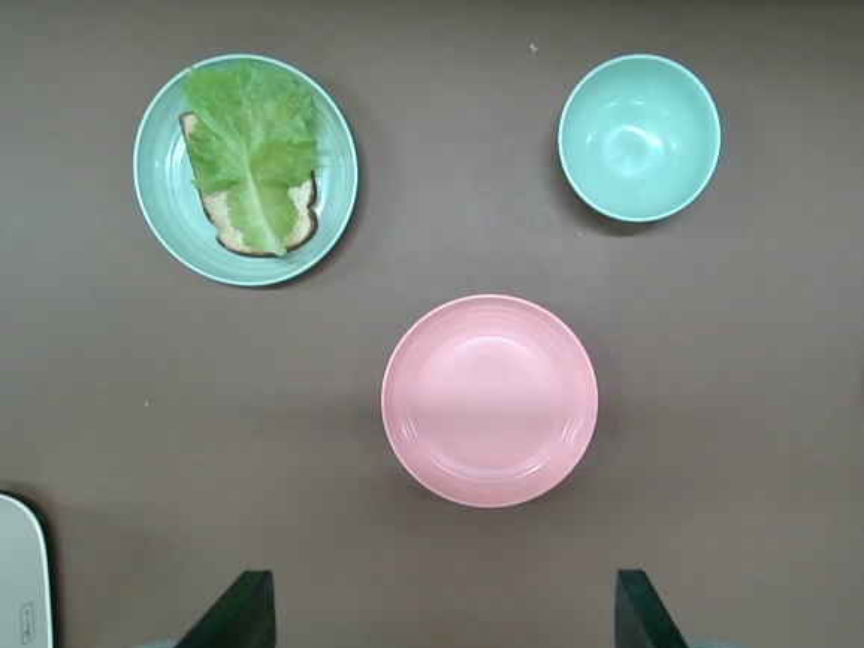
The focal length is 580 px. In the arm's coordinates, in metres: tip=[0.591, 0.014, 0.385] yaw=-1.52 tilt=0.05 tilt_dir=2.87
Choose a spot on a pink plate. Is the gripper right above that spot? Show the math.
Pink plate: at (489, 388)
Where the gripper would land: (479, 374)
Error right in the picture ≈ 0.009 m
Error up in the picture ≈ -0.013 m
Picture right, in the arm's axes = (cos(yaw), sin(yaw)) = (cos(-1.52), sin(-1.52)) = (0.051, -0.999)
Picture up, in the arm's axes = (-sin(yaw), cos(yaw)) = (0.999, 0.051)
Move = error right × picture right + error up × picture up = 0.009 × (0.051, -0.999) + (-0.013) × (0.999, 0.051) = (-0.013, -0.010) m
New position = tip + move = (0.591, 0.014) + (-0.013, -0.010) = (0.578, 0.004) m
Distance to move = √((-0.013)² + (-0.010)²) = 0.016 m
Lined up (within 0.02 m)? 0.016 < 0.02, so yes
